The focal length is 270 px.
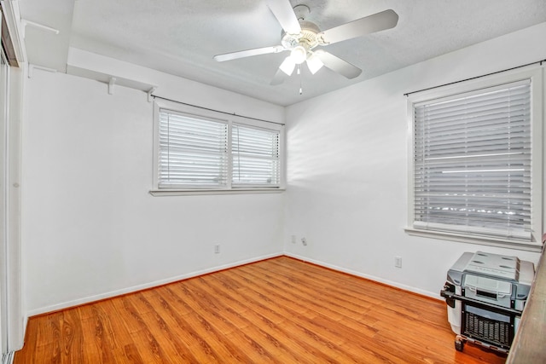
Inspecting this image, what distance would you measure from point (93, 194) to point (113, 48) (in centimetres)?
144

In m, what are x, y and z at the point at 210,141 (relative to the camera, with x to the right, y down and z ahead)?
(-0.84, -0.54, 3.62)

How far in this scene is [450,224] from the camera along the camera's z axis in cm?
273

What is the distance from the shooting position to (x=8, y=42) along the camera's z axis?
1.58 m

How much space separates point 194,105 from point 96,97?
1.06 m

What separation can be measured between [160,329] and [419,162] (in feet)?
9.78

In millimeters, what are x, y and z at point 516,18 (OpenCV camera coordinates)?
(1929, -1297, 2133)

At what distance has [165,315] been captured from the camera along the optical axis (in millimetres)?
2432

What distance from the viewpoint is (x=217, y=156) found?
3.71 meters

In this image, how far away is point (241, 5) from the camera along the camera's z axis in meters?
1.95

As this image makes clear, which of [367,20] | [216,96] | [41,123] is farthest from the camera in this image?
[216,96]

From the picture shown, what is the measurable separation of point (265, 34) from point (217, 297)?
2.59 m

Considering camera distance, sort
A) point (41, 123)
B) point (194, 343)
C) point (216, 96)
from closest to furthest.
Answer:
point (194, 343)
point (41, 123)
point (216, 96)

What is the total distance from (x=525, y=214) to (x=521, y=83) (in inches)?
44.5

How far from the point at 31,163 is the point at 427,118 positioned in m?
3.88

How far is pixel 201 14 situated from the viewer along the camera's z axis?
208 cm

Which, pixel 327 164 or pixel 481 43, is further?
pixel 327 164

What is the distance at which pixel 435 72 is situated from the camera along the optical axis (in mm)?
2803

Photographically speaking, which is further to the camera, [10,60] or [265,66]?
[265,66]

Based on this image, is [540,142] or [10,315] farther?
[540,142]

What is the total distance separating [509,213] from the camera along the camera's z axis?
2.38 meters

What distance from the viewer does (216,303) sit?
2707 millimetres

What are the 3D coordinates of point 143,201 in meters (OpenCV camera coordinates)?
(-1.46, 0.22, 3.04)
